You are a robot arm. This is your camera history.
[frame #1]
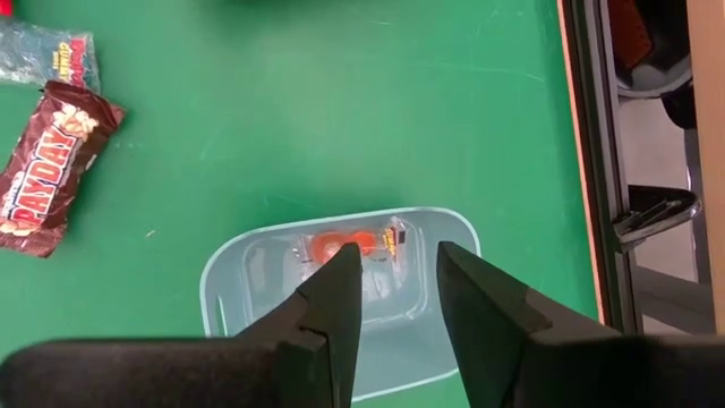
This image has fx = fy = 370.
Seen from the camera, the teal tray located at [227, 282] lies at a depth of 21 cm.
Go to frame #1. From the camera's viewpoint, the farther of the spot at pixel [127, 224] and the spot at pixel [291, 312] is the spot at pixel [127, 224].
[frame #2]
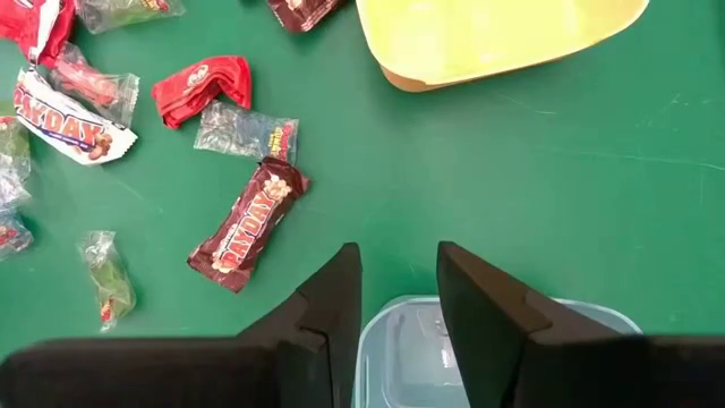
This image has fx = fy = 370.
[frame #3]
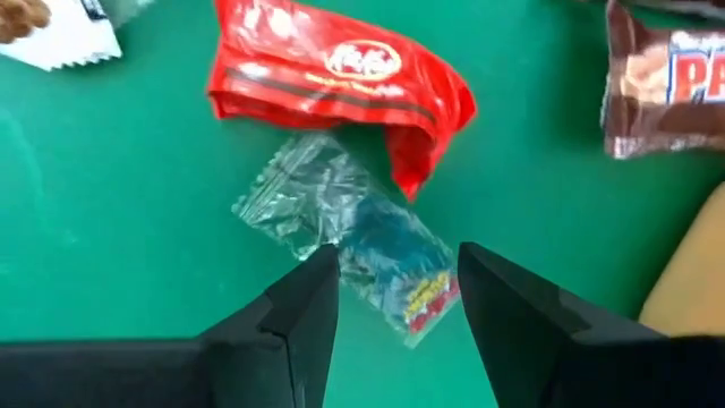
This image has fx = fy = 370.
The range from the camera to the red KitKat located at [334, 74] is 9 cm.
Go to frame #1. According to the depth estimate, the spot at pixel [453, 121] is 26 cm from the camera.
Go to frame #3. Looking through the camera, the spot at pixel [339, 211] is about 12 cm away.
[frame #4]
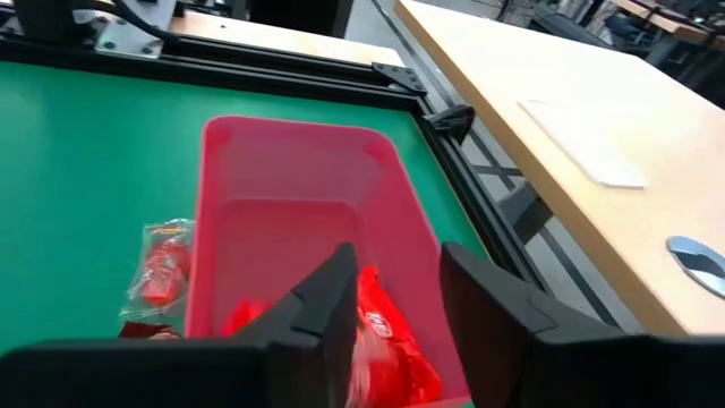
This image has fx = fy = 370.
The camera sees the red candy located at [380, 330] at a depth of 21 cm.
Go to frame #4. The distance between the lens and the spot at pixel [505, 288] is 7 cm.
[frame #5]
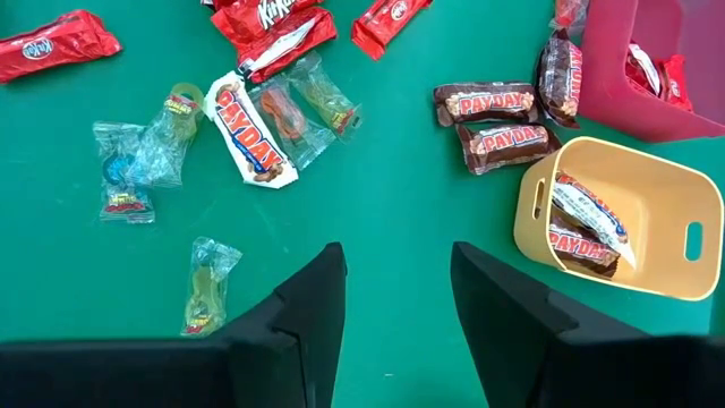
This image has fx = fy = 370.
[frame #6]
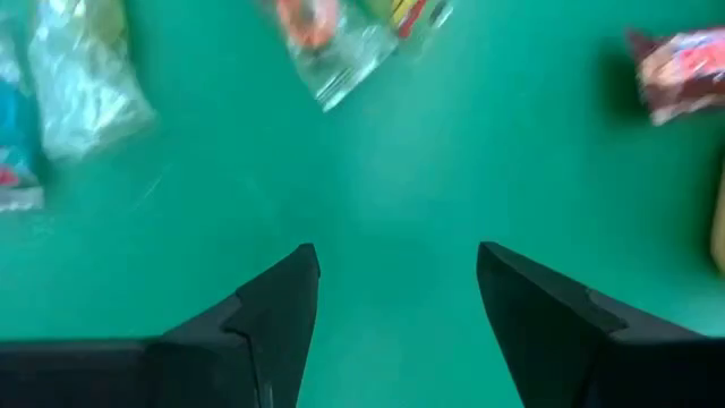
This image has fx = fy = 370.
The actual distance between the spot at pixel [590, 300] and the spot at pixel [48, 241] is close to 18 cm.
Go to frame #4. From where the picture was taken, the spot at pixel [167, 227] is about 24 cm away.
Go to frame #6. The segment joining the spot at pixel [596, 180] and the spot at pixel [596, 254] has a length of 4 cm.
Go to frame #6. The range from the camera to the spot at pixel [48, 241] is 14 cm.
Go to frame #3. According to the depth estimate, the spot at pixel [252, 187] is 11 cm from the camera.
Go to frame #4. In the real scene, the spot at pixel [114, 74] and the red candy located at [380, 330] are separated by 34 cm, point to point.
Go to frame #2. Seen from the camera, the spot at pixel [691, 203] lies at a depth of 24 cm.
